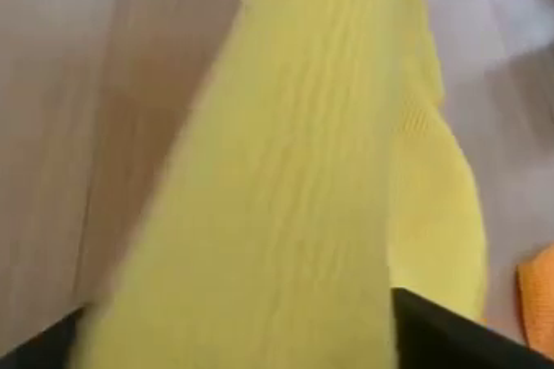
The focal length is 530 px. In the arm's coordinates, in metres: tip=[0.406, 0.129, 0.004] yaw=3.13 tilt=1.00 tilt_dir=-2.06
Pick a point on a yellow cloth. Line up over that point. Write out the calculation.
Yellow cloth: at (267, 253)
Where the gripper would land: (268, 308)
Offset right in the image ≈ -0.019 m
Offset up in the image ≈ -0.001 m
Image right, in the arm's axes = (cos(yaw), sin(yaw)) = (cos(3.13), sin(3.13)) = (-1.000, 0.012)
Image up, in the arm's axes = (-sin(yaw), cos(yaw)) = (-0.012, -1.000)
Move = offset right × image right + offset up × image up = -0.019 × (-1.000, 0.012) + (-0.001) × (-0.012, -1.000) = (0.019, 0.001) m
Goal = tip + move = (0.406, 0.129) + (0.019, 0.001) = (0.425, 0.130) m
Distance to move = √(0.019² + 0.001²) = 0.019 m
Lined up already (within 0.02 m)? 0.019 < 0.02, so yes
